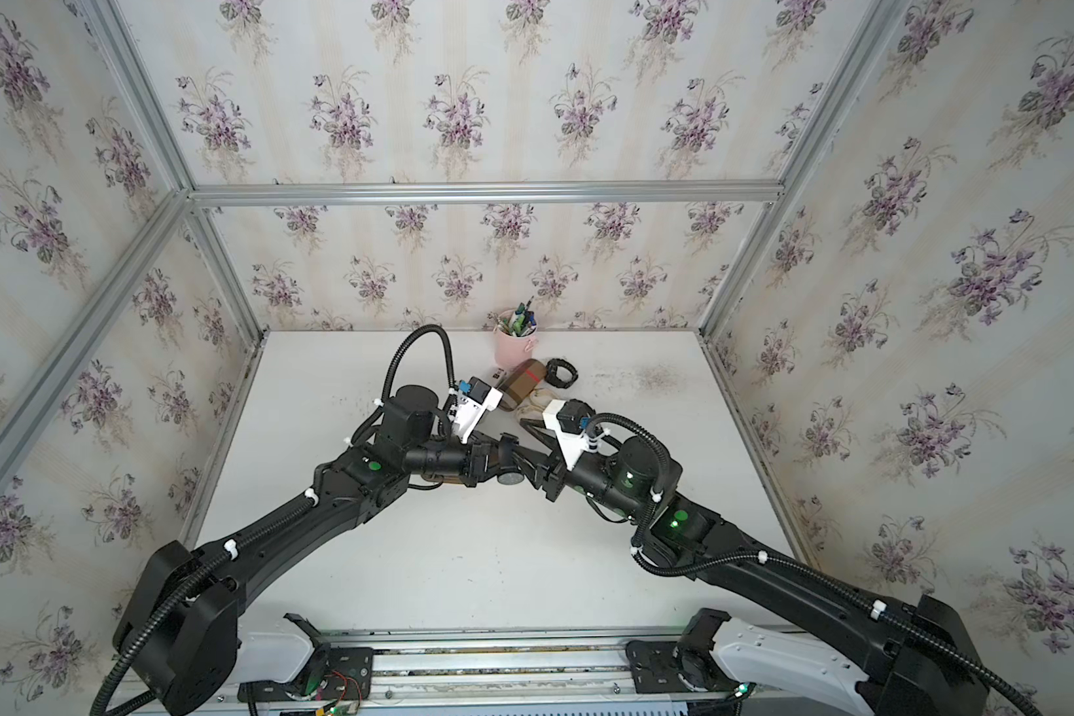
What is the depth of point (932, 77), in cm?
70.1
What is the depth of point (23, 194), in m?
0.618
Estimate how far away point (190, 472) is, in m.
0.978
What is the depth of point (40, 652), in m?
0.639
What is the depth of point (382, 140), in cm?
90.8
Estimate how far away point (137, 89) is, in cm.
78.9
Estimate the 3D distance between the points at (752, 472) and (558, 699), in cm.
58.7
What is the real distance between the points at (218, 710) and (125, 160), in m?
0.886
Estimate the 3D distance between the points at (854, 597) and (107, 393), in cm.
101.2
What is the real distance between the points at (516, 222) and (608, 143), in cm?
23.6
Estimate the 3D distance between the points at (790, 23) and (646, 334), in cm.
66.1
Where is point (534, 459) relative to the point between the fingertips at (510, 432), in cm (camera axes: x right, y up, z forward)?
2.6, -2.7, -6.4
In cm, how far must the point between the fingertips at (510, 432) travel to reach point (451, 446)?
9.3
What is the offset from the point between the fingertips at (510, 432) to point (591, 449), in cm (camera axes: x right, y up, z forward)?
9.5, -1.0, -8.9
